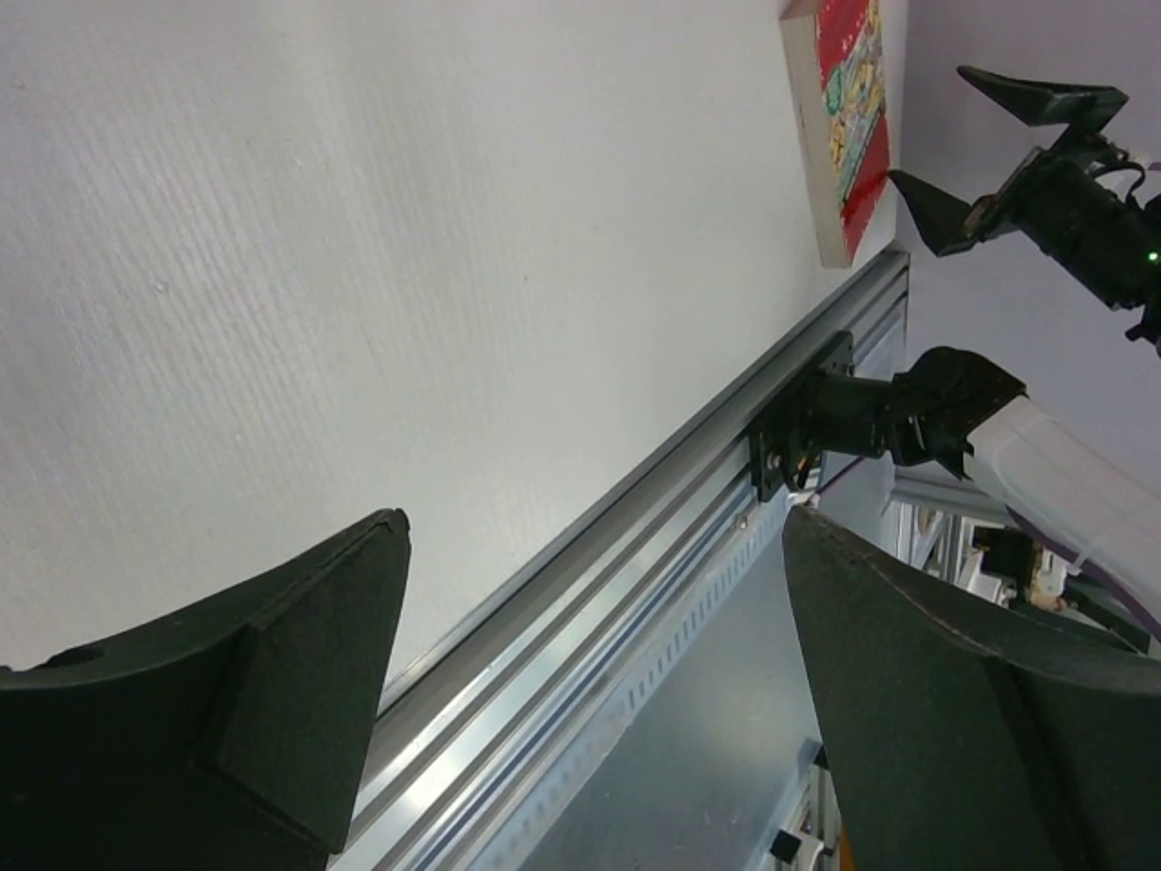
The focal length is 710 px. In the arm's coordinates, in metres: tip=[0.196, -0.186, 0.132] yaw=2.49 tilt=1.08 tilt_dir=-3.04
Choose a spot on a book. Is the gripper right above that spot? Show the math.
Book: at (831, 37)
Spot straight below the gripper: (284, 447)
Error right in the image ≈ 0.385 m
Error up in the image ≈ 0.202 m
Image right, in the arm's axes = (cos(yaw), sin(yaw)) = (cos(2.49), sin(2.49)) = (-0.795, 0.606)
Image up, in the arm's axes = (-sin(yaw), cos(yaw)) = (-0.606, -0.795)
Move = error right × image right + error up × image up = 0.385 × (-0.795, 0.606) + 0.202 × (-0.606, -0.795) = (-0.428, 0.073) m
Goal = tip + move = (0.196, -0.186) + (-0.428, 0.073) = (-0.232, -0.113) m
Distance to move = √((-0.428)² + 0.073²) = 0.434 m
Lined up (within 0.02 m)? 0.434 ≥ 0.02, so no
